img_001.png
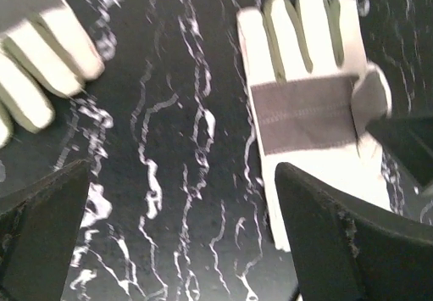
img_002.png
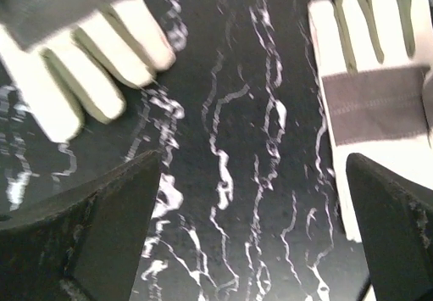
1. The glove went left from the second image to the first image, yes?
yes
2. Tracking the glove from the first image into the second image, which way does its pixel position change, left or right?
right
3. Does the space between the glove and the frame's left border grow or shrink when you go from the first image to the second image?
grow
